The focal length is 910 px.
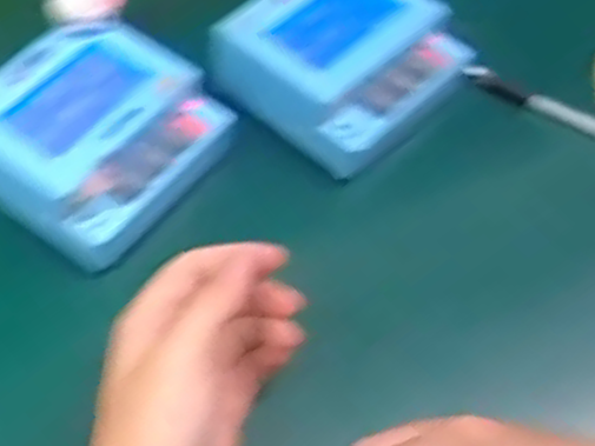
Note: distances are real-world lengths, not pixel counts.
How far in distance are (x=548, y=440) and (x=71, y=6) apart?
0.293 meters

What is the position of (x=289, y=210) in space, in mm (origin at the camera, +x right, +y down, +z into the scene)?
(-6, -8, 591)

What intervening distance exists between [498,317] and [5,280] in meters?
0.301

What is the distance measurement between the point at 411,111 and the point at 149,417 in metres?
0.231

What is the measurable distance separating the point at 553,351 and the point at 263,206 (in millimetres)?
198

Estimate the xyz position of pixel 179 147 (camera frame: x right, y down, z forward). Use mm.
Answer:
(-58, -37, 444)

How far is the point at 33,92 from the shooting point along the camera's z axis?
42.7cm

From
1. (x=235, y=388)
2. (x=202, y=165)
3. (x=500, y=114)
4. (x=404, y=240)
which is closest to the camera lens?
(x=235, y=388)

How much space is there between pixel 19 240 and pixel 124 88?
3.67 inches

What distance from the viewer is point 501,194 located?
0.543 metres

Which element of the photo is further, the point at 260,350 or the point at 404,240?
the point at 404,240

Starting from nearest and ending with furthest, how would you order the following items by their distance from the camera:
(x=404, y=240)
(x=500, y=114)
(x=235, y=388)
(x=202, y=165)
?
(x=235, y=388) → (x=202, y=165) → (x=500, y=114) → (x=404, y=240)

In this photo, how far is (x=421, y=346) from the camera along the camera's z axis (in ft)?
1.969

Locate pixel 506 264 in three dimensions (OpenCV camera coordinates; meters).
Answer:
(0.124, 0.025, 0.561)

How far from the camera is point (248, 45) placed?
0.464 m

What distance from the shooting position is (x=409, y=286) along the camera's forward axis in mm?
589

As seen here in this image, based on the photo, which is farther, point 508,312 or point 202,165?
point 508,312

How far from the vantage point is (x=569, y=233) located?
536 mm

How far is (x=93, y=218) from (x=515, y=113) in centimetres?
24.8

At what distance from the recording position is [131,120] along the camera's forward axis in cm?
43.2

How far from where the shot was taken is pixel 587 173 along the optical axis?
0.522 meters

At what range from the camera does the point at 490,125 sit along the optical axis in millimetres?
527

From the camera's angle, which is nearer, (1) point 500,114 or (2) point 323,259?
(1) point 500,114
